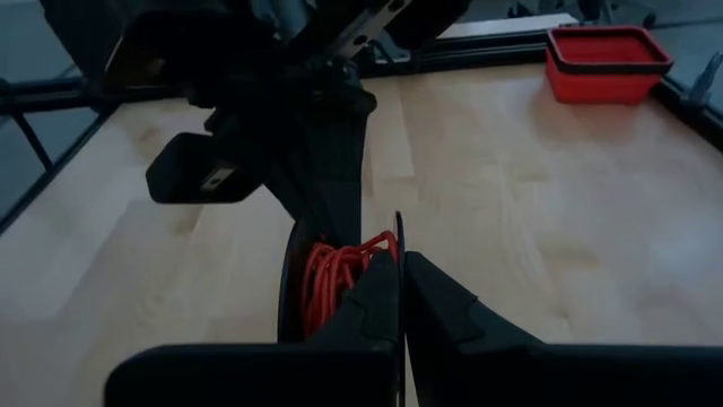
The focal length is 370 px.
(1) Along the viewing direction, how far away is the point at column 682, row 319?
A. 9.4 inches
B. 5.0 inches
Solution: A. 9.4 inches
(2) In the actual world, the point at column 36, row 292 is how far from the point at column 548, row 173?
A. 29.1 inches
B. 46.3 inches
C. 11.5 inches
D. 18.3 inches
Solution: D. 18.3 inches
(3) Seen from the camera, which is farther off, the point at column 560, row 214 or the point at column 218, row 328?
A. the point at column 218, row 328
B. the point at column 560, row 214
Solution: B. the point at column 560, row 214
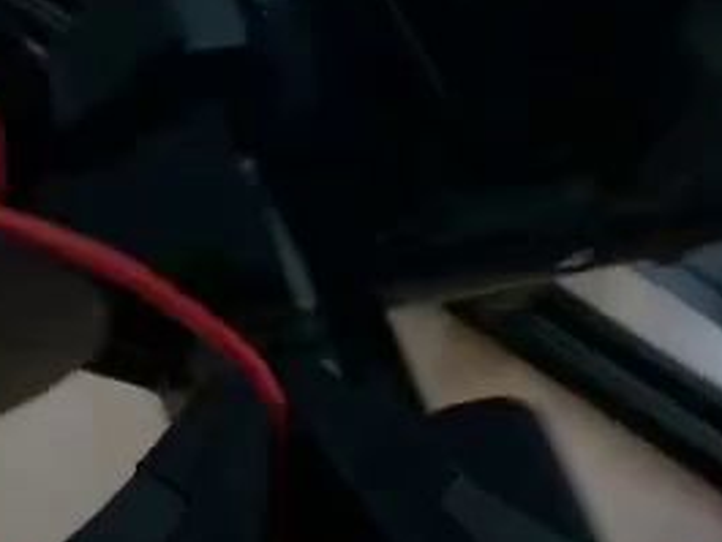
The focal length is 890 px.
(4) Along the viewing direction, how far away is the point at column 292, row 230?
A. 5.1 inches
B. 8.6 inches
Solution: A. 5.1 inches
(5) In the actual world, the point at column 565, row 309 is how far from the point at column 254, row 377?
A. 20.8 inches
B. 10.4 inches
C. 14.7 inches
D. 29.4 inches
Solution: A. 20.8 inches
(6) Seen from the camera, which is farther off, the point at column 254, row 377 or the point at column 565, row 309?
A. the point at column 565, row 309
B. the point at column 254, row 377
Solution: A. the point at column 565, row 309
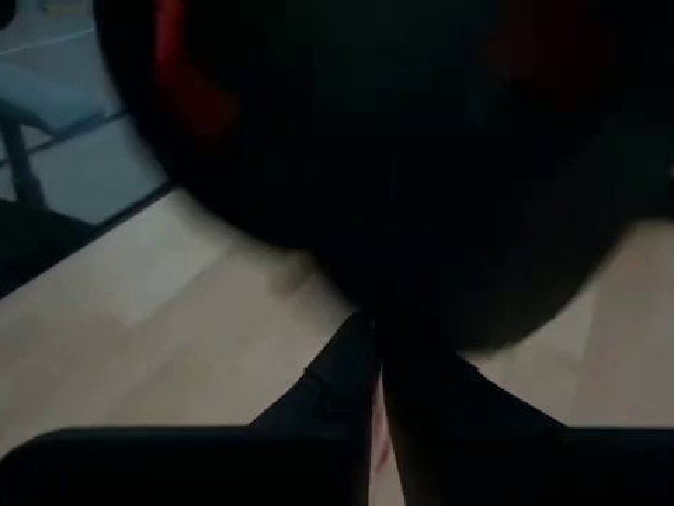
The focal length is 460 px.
(7) Along the viewing direction, how far away is the point at column 278, row 322?
A. 13.5 inches
B. 8.6 inches
C. 5.5 inches
D. 3.5 inches
Solution: A. 13.5 inches
(8) In the actual world, the point at column 156, row 311 is how far from the point at column 339, row 385?
A. 12.5 inches
B. 22.6 inches
Solution: A. 12.5 inches
(9) Seen from the camera, which is farther off, the point at column 35, row 291 or the point at column 339, row 385?
A. the point at column 35, row 291
B. the point at column 339, row 385
Solution: A. the point at column 35, row 291
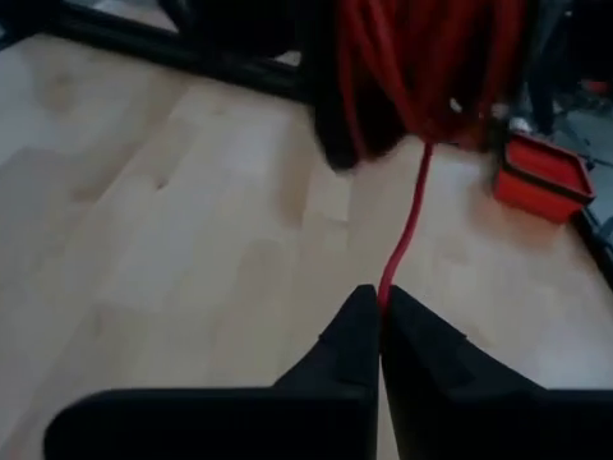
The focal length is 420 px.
(10) Along the viewing direction, how far away is the point at column 175, row 35?
A. 22.7 inches
B. 45.2 inches
Solution: A. 22.7 inches
(11) In the actual world, the point at column 327, row 367 is how far from the point at column 528, row 335?
A. 31.3 inches
B. 47.3 inches
C. 13.7 inches
D. 20.7 inches
Solution: C. 13.7 inches
(12) Seen from the camera, which is farther off, the point at column 413, row 431 or the point at column 466, row 192?
A. the point at column 466, row 192
B. the point at column 413, row 431
Solution: A. the point at column 466, row 192
